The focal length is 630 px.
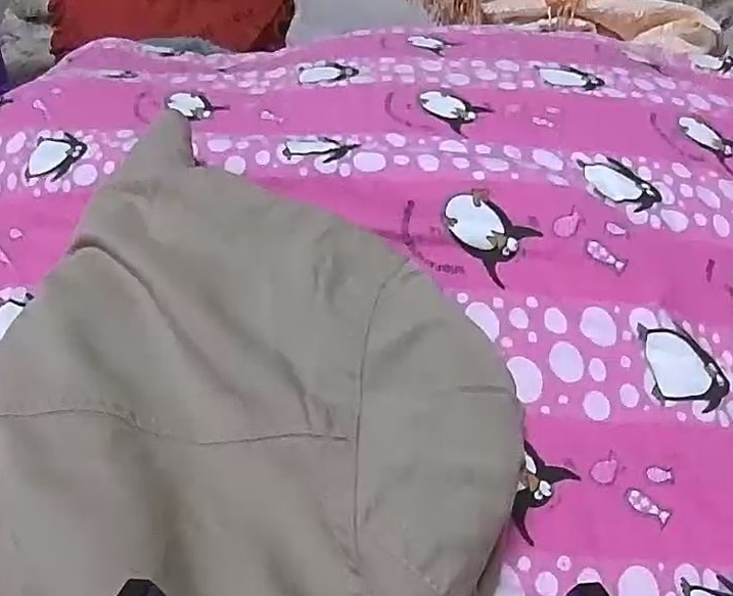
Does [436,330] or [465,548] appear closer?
[465,548]

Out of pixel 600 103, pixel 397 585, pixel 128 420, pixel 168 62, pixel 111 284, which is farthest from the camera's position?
pixel 168 62

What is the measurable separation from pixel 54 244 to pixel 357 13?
1.822 ft

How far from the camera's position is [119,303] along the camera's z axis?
9.56 inches

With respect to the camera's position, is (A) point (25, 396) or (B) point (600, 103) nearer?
(A) point (25, 396)

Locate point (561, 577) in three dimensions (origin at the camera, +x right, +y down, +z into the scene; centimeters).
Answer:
(8.0, 11.0, 22.7)

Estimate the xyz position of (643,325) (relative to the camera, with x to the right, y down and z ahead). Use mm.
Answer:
(142, 10, 303)

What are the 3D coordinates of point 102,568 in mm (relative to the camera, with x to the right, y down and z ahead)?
(-76, 75, 157)

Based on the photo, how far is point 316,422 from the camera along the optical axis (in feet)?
0.650

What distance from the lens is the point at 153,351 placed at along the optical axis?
0.729ft

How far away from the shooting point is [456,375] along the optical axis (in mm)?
205

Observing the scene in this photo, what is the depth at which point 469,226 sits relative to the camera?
337 mm

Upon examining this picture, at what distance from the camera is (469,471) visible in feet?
0.605

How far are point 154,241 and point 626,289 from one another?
0.235 meters

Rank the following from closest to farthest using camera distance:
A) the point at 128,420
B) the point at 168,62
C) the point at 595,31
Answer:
1. the point at 128,420
2. the point at 168,62
3. the point at 595,31

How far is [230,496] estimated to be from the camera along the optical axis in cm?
18.0

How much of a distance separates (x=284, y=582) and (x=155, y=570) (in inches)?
1.46

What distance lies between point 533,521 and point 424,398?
0.293ft

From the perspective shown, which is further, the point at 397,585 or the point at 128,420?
the point at 128,420

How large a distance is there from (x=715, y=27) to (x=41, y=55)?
3.186 feet

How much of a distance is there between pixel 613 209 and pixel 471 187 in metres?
0.086

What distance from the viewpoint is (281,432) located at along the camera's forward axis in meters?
0.196

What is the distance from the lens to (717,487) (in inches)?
9.85
